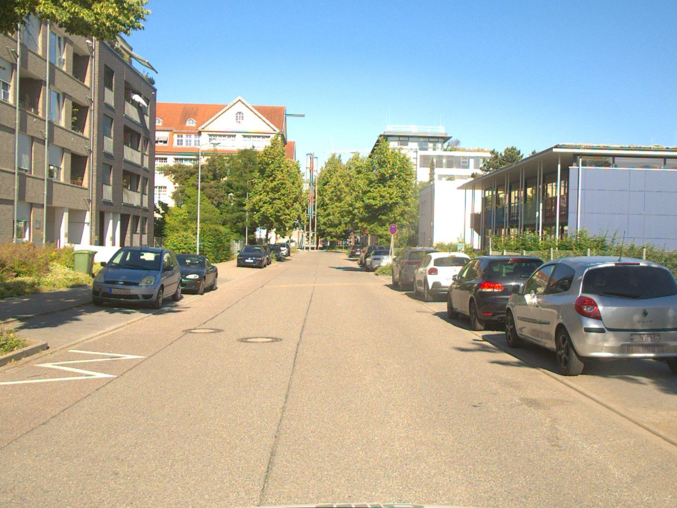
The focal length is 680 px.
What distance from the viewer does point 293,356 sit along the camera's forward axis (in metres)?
9.95

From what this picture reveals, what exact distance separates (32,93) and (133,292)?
22237 mm

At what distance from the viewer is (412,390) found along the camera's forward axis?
7.78m

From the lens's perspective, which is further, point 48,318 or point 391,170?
point 391,170

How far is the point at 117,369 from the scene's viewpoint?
8.86 metres

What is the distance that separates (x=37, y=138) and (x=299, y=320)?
79.2 ft

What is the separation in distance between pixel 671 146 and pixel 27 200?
1368 inches

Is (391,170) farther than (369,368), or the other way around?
(391,170)

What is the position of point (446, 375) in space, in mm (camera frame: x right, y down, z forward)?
(1379, 1480, 8747)

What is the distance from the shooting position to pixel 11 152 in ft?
101

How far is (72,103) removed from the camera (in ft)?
134

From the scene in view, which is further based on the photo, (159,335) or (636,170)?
(636,170)

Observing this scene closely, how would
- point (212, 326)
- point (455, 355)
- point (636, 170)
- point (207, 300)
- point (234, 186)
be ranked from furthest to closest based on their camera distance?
point (234, 186)
point (636, 170)
point (207, 300)
point (212, 326)
point (455, 355)

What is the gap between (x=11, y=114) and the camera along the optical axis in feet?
101

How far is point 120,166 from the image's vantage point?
152 ft

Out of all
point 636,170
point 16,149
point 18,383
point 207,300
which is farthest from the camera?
point 636,170

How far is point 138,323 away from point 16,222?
792 inches

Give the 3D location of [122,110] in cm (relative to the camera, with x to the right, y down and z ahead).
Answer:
(-1461, -922, 4595)

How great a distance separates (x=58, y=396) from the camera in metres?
7.22

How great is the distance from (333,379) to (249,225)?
60.1m

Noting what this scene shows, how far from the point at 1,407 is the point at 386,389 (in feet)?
13.2

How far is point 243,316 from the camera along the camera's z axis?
15934 mm

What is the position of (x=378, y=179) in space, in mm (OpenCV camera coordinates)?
(2358, -4242, 40803)
